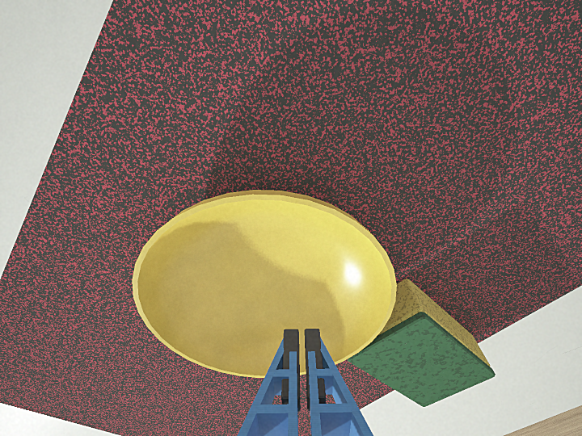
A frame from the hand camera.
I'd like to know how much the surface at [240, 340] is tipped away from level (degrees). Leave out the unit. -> 48
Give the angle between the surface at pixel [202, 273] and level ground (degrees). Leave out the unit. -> 28
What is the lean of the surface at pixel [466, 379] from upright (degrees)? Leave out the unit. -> 90
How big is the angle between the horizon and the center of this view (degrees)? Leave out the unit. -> 57
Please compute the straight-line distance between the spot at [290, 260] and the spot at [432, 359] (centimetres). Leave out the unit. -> 12.9
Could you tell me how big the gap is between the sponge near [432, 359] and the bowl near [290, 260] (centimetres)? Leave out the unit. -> 0.5
